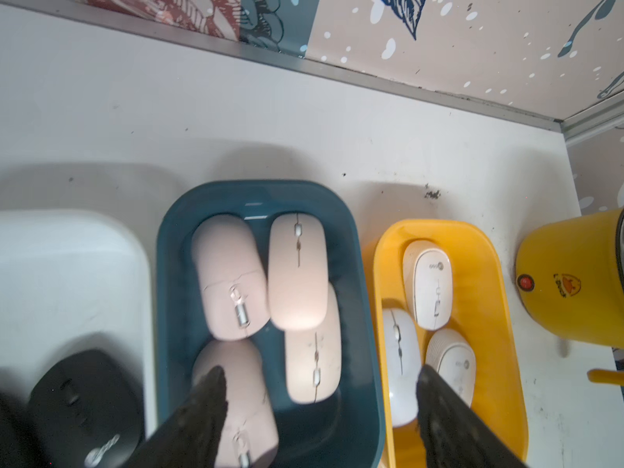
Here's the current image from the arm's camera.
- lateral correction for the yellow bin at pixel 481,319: right
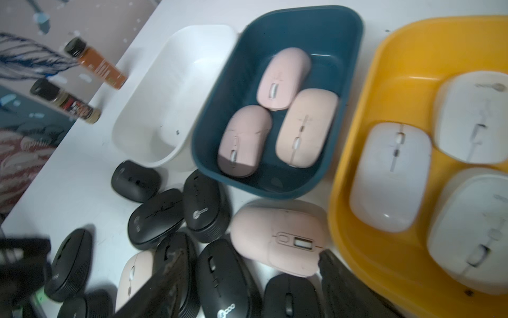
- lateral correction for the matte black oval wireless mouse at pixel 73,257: left
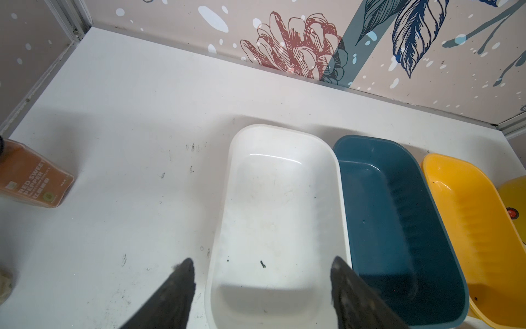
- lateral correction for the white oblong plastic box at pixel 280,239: right
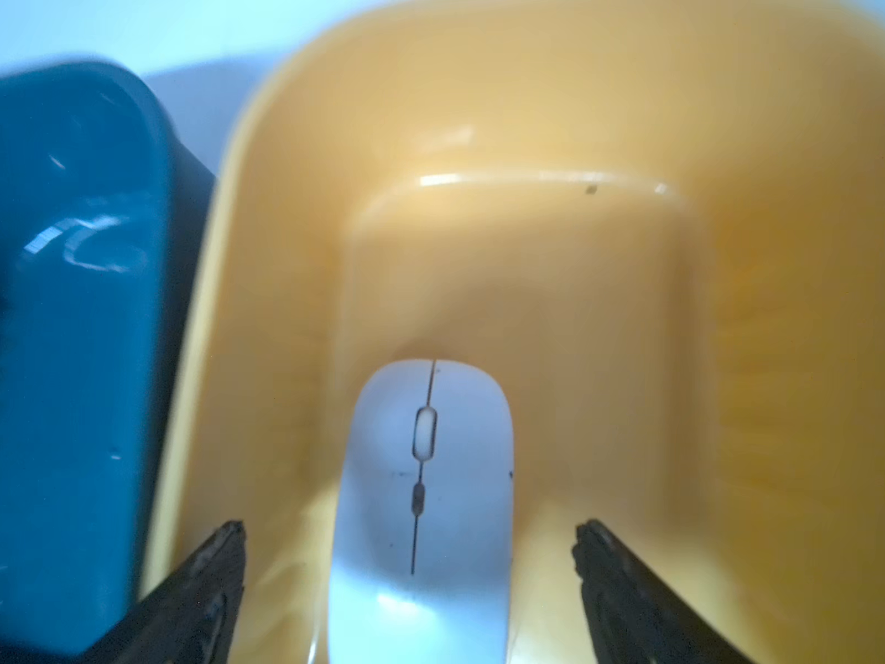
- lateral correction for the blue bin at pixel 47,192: left
